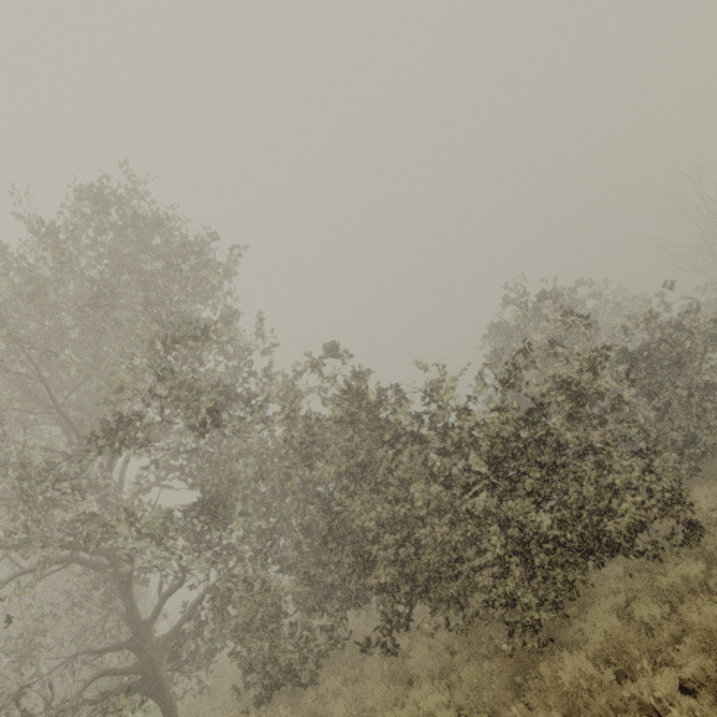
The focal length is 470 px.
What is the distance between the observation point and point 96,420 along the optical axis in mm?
10269

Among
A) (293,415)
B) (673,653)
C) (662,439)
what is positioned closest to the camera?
(673,653)

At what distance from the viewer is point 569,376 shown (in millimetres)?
8147

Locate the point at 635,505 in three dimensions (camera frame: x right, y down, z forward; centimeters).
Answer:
(392, 209, 710)

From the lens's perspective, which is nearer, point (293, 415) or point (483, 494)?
point (483, 494)

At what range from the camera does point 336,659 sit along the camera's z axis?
10650 mm

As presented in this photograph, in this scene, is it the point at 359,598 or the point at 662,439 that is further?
the point at 662,439

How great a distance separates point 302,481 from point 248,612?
9.53 feet

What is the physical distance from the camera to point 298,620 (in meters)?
11.6

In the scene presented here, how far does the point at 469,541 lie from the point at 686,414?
21.6 feet

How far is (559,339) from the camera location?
46.7 ft

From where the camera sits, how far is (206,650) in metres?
11.2

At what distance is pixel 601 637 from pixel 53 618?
11185mm

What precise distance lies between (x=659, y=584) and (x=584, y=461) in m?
1.84

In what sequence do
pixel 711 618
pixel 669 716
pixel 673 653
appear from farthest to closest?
pixel 673 653 → pixel 711 618 → pixel 669 716

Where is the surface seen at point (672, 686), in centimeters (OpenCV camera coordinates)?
(328, 346, 535)

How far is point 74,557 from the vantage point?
29.3ft

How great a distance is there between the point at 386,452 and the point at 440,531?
5.76ft

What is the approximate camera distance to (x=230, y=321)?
1172 cm

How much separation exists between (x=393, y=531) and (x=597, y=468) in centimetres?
365

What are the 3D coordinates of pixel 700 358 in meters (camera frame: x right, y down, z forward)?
(7.32, -0.01, 10.73)

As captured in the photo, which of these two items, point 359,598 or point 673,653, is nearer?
point 673,653

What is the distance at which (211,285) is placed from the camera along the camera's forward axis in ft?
39.6
